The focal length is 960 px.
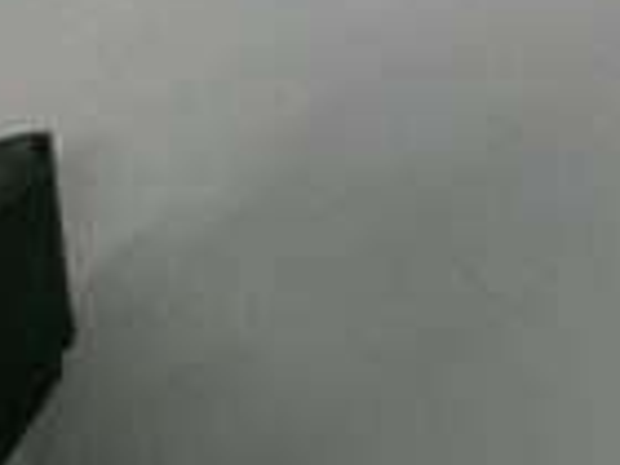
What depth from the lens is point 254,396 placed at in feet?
0.34

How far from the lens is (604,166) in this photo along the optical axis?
0.11 meters

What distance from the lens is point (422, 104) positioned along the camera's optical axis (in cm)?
11.3

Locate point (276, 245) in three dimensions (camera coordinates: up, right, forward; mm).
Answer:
(-1, -3, 108)

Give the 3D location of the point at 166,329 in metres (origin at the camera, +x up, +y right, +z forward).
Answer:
(-0.010, -0.015, 0.106)

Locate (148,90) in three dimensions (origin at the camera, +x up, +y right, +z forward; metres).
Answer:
(0.017, -0.019, 0.116)

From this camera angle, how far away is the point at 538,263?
0.10 m

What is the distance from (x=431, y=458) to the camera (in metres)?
0.10

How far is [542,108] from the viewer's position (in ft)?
0.36

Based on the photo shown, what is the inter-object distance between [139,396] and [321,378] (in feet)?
0.06

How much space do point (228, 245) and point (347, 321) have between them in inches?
0.62

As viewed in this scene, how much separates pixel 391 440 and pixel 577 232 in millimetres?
30

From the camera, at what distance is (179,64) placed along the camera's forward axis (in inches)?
4.62

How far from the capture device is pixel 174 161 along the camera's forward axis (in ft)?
0.37

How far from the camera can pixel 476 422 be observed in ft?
0.33

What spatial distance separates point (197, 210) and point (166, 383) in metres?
0.02

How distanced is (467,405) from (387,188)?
0.03 meters
